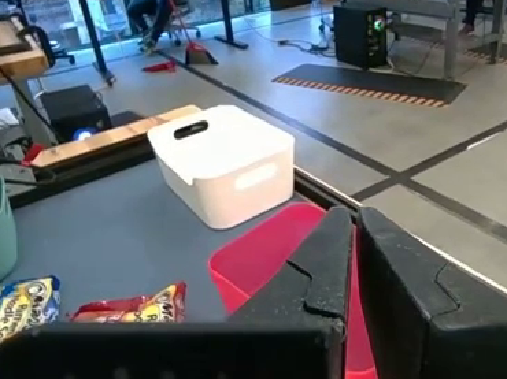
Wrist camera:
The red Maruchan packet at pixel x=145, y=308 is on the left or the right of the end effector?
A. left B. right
A. left

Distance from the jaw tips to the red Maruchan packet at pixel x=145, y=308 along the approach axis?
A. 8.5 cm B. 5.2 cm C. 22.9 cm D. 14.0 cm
C. 22.9 cm

